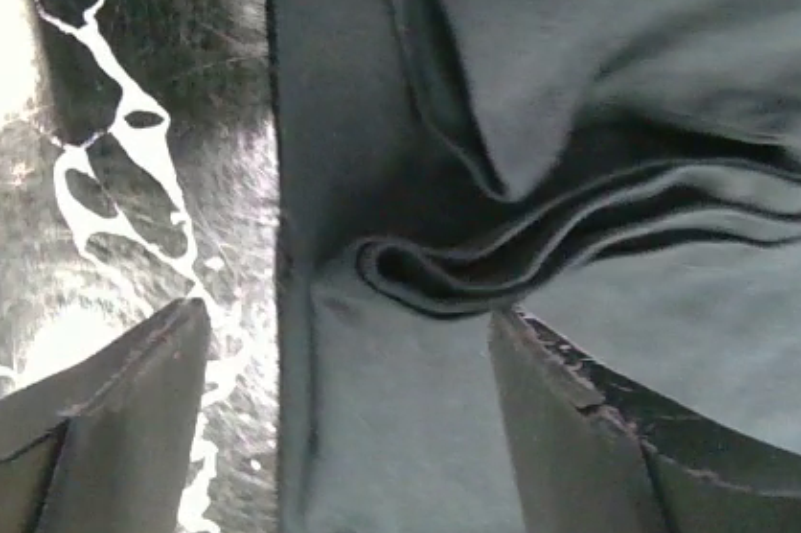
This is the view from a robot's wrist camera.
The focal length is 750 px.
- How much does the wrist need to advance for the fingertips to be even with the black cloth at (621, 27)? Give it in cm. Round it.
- About 5 centimetres along the axis.
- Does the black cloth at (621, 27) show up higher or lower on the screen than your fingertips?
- In the image, the black cloth at (621, 27) appears higher than the fingertips.
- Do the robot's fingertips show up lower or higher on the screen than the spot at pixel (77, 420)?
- In the frame, the robot's fingertips appear higher than the spot at pixel (77, 420).
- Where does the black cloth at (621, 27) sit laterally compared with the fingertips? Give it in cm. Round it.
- From here, 6 centimetres to the right.
